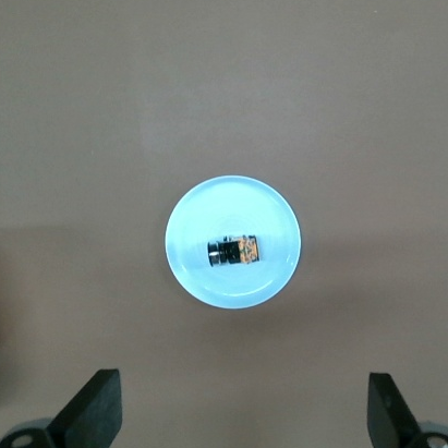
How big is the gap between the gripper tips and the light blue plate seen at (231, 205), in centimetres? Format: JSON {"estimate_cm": 43.3}
